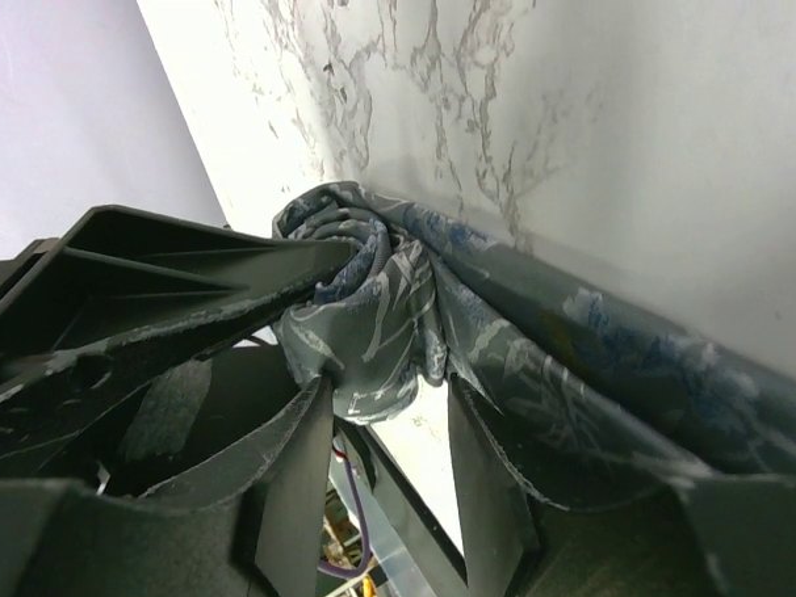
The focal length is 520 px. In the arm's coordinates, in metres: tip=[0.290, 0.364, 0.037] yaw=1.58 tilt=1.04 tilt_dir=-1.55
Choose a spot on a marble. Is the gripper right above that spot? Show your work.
Marble: at (688, 144)
Going straight down, the gripper lands at: (414, 375)
Error right in the image ≈ 0.037 m
Error up in the image ≈ 0.091 m
Image right, in the arm's axes = (cos(yaw), sin(yaw)) = (cos(1.58), sin(1.58)) = (-0.009, 1.000)
Image up, in the arm's axes = (-sin(yaw), cos(yaw)) = (-1.000, -0.009)
Move = error right * image right + error up * image up = 0.037 * (-0.009, 1.000) + 0.091 * (-1.000, -0.009) = (-0.091, 0.036) m
New position = tip + move = (0.290, 0.364) + (-0.091, 0.036) = (0.199, 0.400) m
Distance to move = sqrt((-0.091)^2 + 0.036^2) = 0.098 m
Lined up (within 0.02 m)? 0.098 >= 0.02, so no
